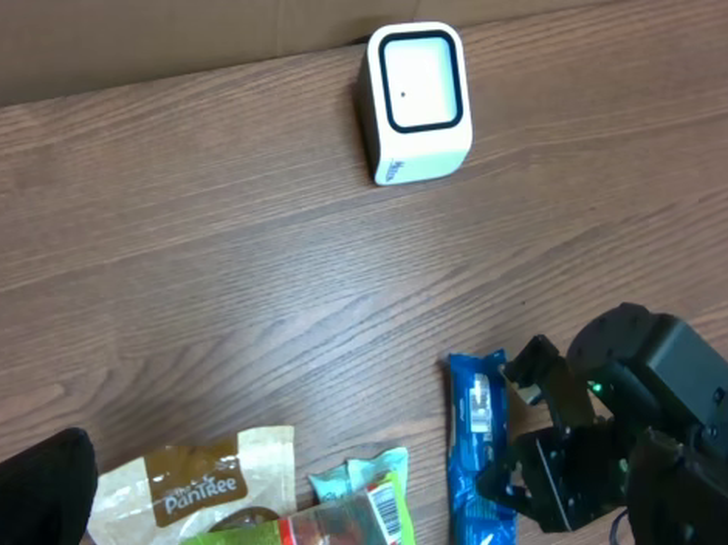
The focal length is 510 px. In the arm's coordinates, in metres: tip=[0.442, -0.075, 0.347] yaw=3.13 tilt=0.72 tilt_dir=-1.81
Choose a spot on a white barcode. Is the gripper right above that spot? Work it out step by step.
White barcode: pixel (480, 409)
Where the gripper would land: (273, 415)
Error right in the picture ≈ 0.179 m
Error up in the picture ≈ 0.006 m
Picture right, in the arm's axes = (cos(yaw), sin(yaw)) = (cos(3.13), sin(3.13)) = (-1.000, 0.012)
Picture up, in the arm's axes = (-sin(yaw), cos(yaw)) = (-0.012, -1.000)
Move = error right × picture right + error up × picture up = 0.179 × (-1.000, 0.012) + 0.006 × (-0.012, -1.000) = (-0.179, -0.004) m
Goal = tip + move = (0.442, -0.075) + (-0.179, -0.004) = (0.263, -0.079) m
Distance to move = √((-0.179)² + (-0.004)²) = 0.179 m
Lined up (within 0.02 m)? 0.179 ≥ 0.02, so no
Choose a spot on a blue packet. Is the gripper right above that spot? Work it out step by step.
Blue packet: pixel (484, 521)
Where the gripper would land: (273, 415)
Error right in the picture ≈ 0.182 m
Error up in the picture ≈ -0.087 m
Picture right, in the arm's axes = (cos(yaw), sin(yaw)) = (cos(3.13), sin(3.13)) = (-1.000, 0.012)
Picture up, in the arm's axes = (-sin(yaw), cos(yaw)) = (-0.012, -1.000)
Move = error right × picture right + error up × picture up = 0.182 × (-1.000, 0.012) + (-0.087) × (-0.012, -1.000) = (-0.181, 0.089) m
Goal = tip + move = (0.442, -0.075) + (-0.181, 0.089) = (0.261, 0.014) m
Distance to move = √((-0.181)² + 0.089²) = 0.202 m
Lined up (within 0.02 m)? 0.202 ≥ 0.02, so no
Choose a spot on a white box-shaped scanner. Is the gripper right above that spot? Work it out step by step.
White box-shaped scanner: pixel (411, 92)
Where the gripper would land: (273, 415)
Error right in the picture ≈ 0.104 m
Error up in the picture ≈ 0.276 m
Picture right, in the arm's axes = (cos(yaw), sin(yaw)) = (cos(3.13), sin(3.13)) = (-1.000, 0.012)
Picture up, in the arm's axes = (-sin(yaw), cos(yaw)) = (-0.012, -1.000)
Move = error right × picture right + error up × picture up = 0.104 × (-1.000, 0.012) + 0.276 × (-0.012, -1.000) = (-0.107, -0.275) m
Goal = tip + move = (0.442, -0.075) + (-0.107, -0.275) = (0.335, -0.350) m
Distance to move = √((-0.107)² + (-0.275)²) = 0.295 m
Lined up (within 0.02 m)? 0.295 ≥ 0.02, so no
